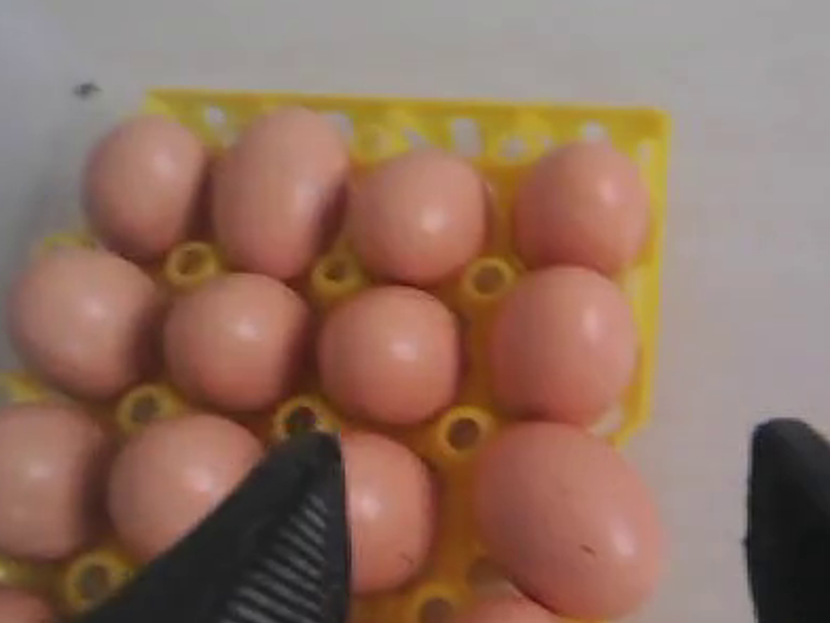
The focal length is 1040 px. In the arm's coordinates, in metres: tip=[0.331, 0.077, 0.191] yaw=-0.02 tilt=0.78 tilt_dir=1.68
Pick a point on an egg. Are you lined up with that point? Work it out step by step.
Egg: at (562, 340)
Where the gripper would land if lowered vertically: (600, 596)
Gap right in the picture: about -0.009 m
Gap up in the picture: about 0.066 m
Picture right, in the arm's axes = (cos(yaw), sin(yaw)) = (cos(-0.02), sin(-0.02)) = (1.000, -0.020)
Picture up, in the arm's axes = (-sin(yaw), cos(yaw)) = (0.020, 1.000)
Move = gap right * picture right + gap up * picture up = -0.009 * (1.000, -0.020) + 0.066 * (0.020, 1.000) = (-0.008, 0.066) m
Goal = tip + move = (0.331, 0.077) + (-0.008, 0.066) = (0.323, 0.143) m
Length of the move = sqrt((-0.008)^2 + 0.066^2) = 0.066 m
Lined up (within 0.02 m)? 0.066 >= 0.02, so no
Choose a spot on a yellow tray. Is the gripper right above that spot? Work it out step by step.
Yellow tray: at (500, 136)
Where the gripper would land if lowered vertically: (600, 596)
Gap right in the picture: about -0.032 m
Gap up in the picture: about 0.147 m
Picture right, in the arm's axes = (cos(yaw), sin(yaw)) = (cos(-0.02), sin(-0.02)) = (1.000, -0.020)
Picture up, in the arm's axes = (-sin(yaw), cos(yaw)) = (0.020, 1.000)
Move = gap right * picture right + gap up * picture up = -0.032 * (1.000, -0.020) + 0.147 * (0.020, 1.000) = (-0.029, 0.148) m
Goal = tip + move = (0.331, 0.077) + (-0.029, 0.148) = (0.302, 0.225) m
Length of the move = sqrt((-0.029)^2 + 0.148^2) = 0.151 m
Lined up (within 0.02 m)? 0.151 >= 0.02, so no
